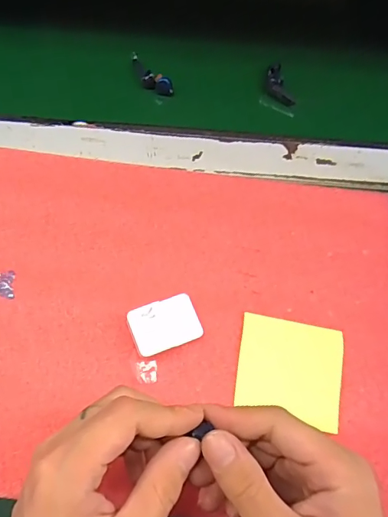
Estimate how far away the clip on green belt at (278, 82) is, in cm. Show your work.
Endpoints: (270, 65), (286, 106)
True size ~ 4.2 cm
Size in pixels = sqrt((286 - 270)**2 + (106 - 65)**2) = 44 px
Focal length ~ 450 px
Depth = focal length * true size / size in pixels = 450 * 4.2 / 44 = 43.0 cm
